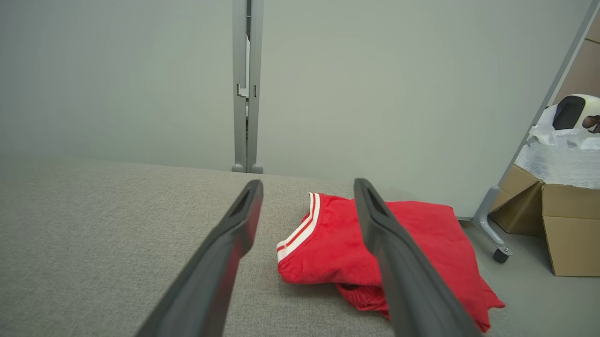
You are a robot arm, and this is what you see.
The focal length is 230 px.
depth from camera for pixel [517, 114]
[A] 256 mm
[B] 529 mm
B
How far apart, point to point, are pixel [517, 114] and pixel [437, 92]?
[A] 214 mm
[B] 150 mm
[C] 304 mm
[D] 434 mm
A
what's the real distance pixel [94, 107] to pixel [381, 71]
[A] 315 mm
[B] 1285 mm
[C] 156 mm
[D] 637 mm
D
Is pixel [102, 215] or pixel [408, 119] the nearer one?
[A] pixel [102, 215]
[B] pixel [408, 119]
A
I'd like the distance from the camera to pixel [94, 107].
[A] 2082 mm
[B] 1296 mm
[C] 502 mm
[D] 807 mm
C
